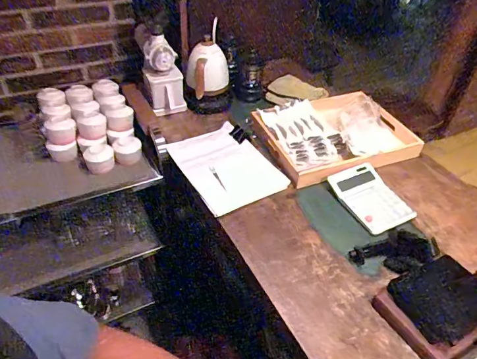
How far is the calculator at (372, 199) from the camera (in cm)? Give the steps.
Edges: (343, 170), (397, 226)
True size ≈ 19.4 cm
Apparent size = √((397 - 343)² + (226 - 170)²) = 78 px
Focal length ≈ 390 px
Depth = focal length × true size / apparent size = 390 × 19.4 / 78 = 97.0 cm
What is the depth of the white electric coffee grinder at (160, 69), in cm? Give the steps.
Edges: (143, 23), (164, 115)
True size ≈ 28.8 cm
Apparent size = √((164 - 143)² + (115 - 23)²) = 94 px
Depth = focal length × true size / apparent size = 390 × 28.8 / 94 = 119.5 cm
